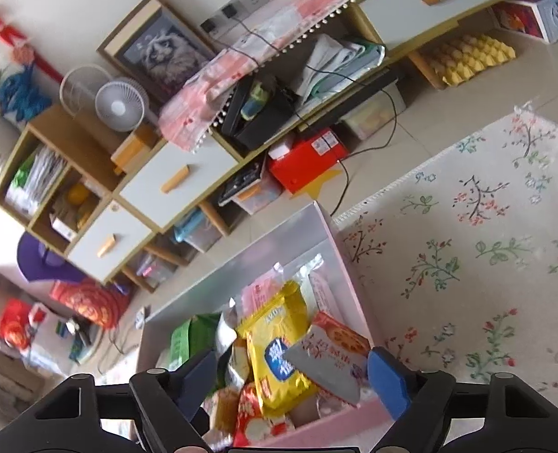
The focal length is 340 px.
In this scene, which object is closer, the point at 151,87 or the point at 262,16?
the point at 262,16

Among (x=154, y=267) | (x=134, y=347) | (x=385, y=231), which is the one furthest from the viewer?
(x=154, y=267)

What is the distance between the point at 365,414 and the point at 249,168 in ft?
3.146

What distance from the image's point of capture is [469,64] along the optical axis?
0.887 meters

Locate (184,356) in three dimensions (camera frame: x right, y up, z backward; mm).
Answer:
(-86, -114, -284)

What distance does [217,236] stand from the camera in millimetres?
1235

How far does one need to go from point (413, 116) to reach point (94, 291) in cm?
142.9

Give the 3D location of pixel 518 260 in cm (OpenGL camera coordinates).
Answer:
(16.4, -1.8, -19.4)

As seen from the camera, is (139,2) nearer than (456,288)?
No

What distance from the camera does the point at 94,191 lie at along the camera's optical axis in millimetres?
1177

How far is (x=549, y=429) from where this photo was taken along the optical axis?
46 millimetres

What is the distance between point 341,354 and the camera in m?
0.187

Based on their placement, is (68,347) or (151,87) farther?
(68,347)

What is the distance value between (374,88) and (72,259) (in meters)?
1.210

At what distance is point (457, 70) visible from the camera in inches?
35.71

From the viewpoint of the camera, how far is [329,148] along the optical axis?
101.8 cm

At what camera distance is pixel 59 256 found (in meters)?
1.205

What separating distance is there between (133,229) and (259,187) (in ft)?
1.510

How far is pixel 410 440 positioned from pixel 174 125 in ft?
3.304

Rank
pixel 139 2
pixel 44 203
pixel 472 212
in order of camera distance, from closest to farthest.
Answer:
pixel 472 212, pixel 139 2, pixel 44 203

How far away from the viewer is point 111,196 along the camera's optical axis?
1.037 metres

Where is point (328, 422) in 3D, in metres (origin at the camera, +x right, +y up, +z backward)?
(0.027, -0.110, -0.170)

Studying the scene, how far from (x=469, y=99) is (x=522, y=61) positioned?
0.893ft
